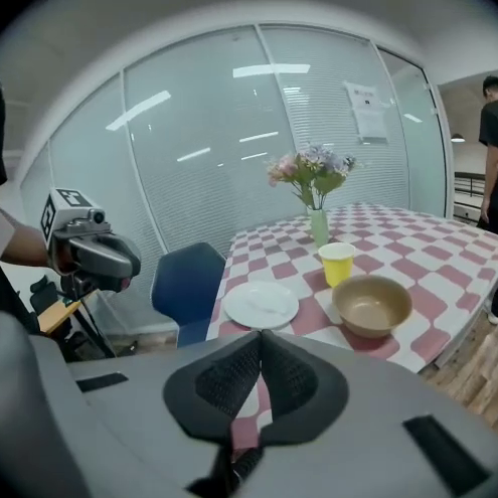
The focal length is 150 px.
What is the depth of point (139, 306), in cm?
125.7
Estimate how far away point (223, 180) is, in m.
0.955
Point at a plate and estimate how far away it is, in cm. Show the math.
Position in the image: (260, 303)
Edge pixels: (222, 305), (298, 305)
Span in the image = 298 - 222 = 76 px
Real span ≈ 16.6 cm
Distance from the camera = focal length · real span / span in the image = 150 · 16.6 / 76 = 32.8 cm
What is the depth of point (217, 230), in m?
1.071
